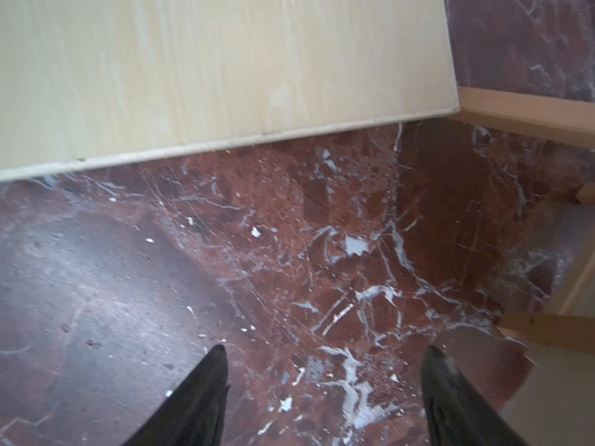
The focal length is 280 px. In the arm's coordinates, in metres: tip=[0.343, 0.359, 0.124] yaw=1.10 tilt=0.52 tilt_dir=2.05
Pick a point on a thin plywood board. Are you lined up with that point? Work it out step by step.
Thin plywood board: pixel (107, 55)
Going straight down, the gripper lands at: (274, 264)
Gap right in the picture ≈ -0.080 m
Gap up in the picture ≈ 0.107 m
Picture right, in the arm's axes = (cos(yaw), sin(yaw)) = (cos(1.10), sin(1.10)) = (0.454, 0.891)
Picture up, in the arm's axes = (-sin(yaw), cos(yaw)) = (-0.891, 0.454)
Move = gap right × picture right + gap up × picture up = -0.080 × (0.454, 0.891) + 0.107 × (-0.891, 0.454) = (-0.132, -0.023) m
New position = tip + move = (0.343, 0.359) + (-0.132, -0.023) = (0.211, 0.336) m
Distance to move = √((-0.132)² + (-0.023)²) = 0.134 m
Lined up (within 0.02 m)? 0.134 ≥ 0.02, so no
